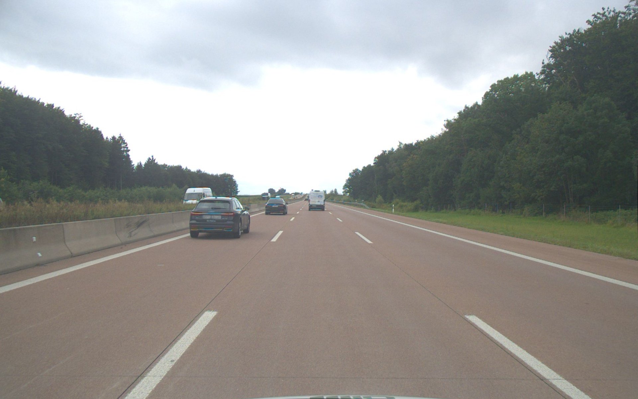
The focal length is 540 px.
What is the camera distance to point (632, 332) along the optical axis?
6.45 meters

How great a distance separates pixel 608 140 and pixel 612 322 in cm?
7081

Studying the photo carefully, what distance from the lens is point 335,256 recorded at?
47.4ft

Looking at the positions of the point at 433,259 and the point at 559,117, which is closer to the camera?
the point at 433,259

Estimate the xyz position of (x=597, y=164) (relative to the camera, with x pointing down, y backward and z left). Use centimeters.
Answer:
(-340, -6055, -3087)

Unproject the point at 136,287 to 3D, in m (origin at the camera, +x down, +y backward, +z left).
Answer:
(1.47, -9.05, 3.17)

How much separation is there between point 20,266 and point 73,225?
2.98 meters

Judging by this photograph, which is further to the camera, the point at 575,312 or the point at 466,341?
the point at 575,312

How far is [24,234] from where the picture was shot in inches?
451

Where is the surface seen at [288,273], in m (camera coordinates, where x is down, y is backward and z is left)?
(1.52, -11.12, 0.74)

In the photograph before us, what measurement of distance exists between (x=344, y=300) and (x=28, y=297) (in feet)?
15.7

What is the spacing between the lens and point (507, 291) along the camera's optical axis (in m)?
9.30

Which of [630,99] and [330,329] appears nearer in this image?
[330,329]

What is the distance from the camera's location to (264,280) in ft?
32.9

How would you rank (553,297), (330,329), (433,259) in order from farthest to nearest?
1. (433,259)
2. (553,297)
3. (330,329)

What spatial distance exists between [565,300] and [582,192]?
7103 cm

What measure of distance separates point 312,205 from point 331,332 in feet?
193

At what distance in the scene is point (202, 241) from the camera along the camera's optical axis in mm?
18773

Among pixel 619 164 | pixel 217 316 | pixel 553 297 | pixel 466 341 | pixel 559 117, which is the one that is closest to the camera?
pixel 466 341

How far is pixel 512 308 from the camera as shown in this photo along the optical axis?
25.7ft

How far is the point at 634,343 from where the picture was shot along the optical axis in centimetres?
589

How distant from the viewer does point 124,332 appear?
5.98m

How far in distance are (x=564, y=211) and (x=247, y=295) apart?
62015mm
